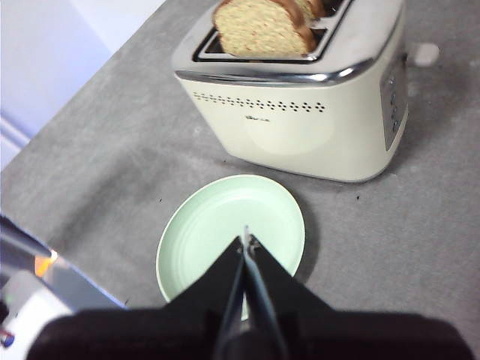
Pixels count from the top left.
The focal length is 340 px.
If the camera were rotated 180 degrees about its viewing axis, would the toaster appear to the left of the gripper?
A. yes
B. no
A

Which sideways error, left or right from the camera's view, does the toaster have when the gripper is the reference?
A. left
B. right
B

